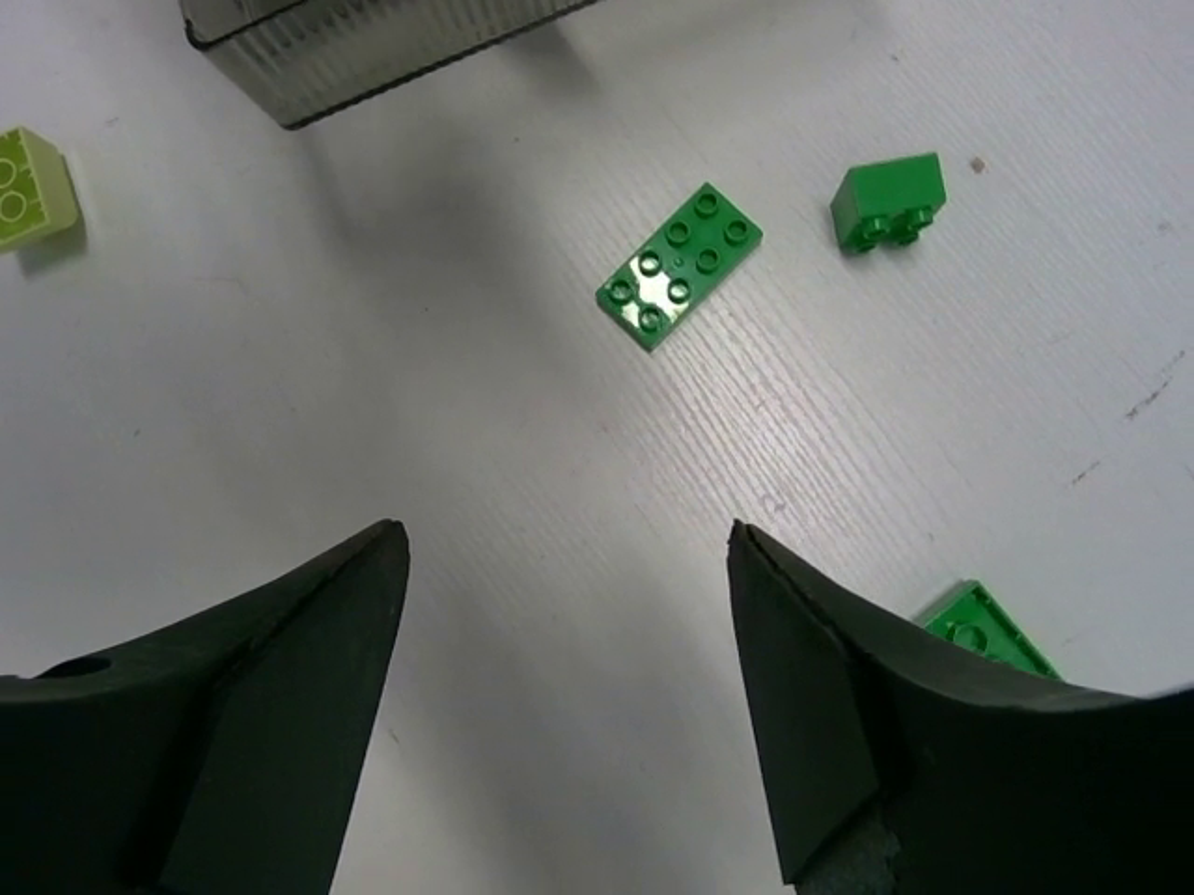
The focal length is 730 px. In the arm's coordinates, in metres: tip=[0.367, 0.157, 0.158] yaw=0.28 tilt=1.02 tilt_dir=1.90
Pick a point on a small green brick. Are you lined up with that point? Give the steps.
Small green brick: pixel (888, 202)
Spot straight below the gripper: (611, 547)
Gap right in the picture ≈ 0.102 m
Gap up in the picture ≈ 0.123 m
Picture right, in the arm's axes = (cos(yaw), sin(yaw)) = (cos(0.28), sin(0.28)) = (0.961, 0.276)
Picture up, in the arm's axes = (-sin(yaw), cos(yaw)) = (-0.276, 0.961)
Move = gap right × picture right + gap up × picture up = 0.102 × (0.961, 0.276) + 0.123 × (-0.276, 0.961) = (0.064, 0.146) m
New position = tip + move = (0.367, 0.157) + (0.064, 0.146) = (0.431, 0.303) m
Distance to move = √(0.064² + 0.146²) = 0.159 m
Lined up (within 0.02 m)? 0.159 ≥ 0.02, so no
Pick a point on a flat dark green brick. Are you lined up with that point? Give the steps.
Flat dark green brick: pixel (681, 265)
Spot straight below the gripper: (611, 547)
Gap right in the picture ≈ 0.029 m
Gap up in the picture ≈ 0.110 m
Picture right, in the arm's axes = (cos(yaw), sin(yaw)) = (cos(0.28), sin(0.28)) = (0.961, 0.276)
Picture up, in the arm's axes = (-sin(yaw), cos(yaw)) = (-0.276, 0.961)
Move = gap right × picture right + gap up × picture up = 0.029 × (0.961, 0.276) + 0.110 × (-0.276, 0.961) = (-0.002, 0.114) m
New position = tip + move = (0.367, 0.157) + (-0.002, 0.114) = (0.365, 0.271) m
Distance to move = √((-0.002)² + 0.114²) = 0.114 m
Lined up (within 0.02 m)? 0.114 ≥ 0.02, so no
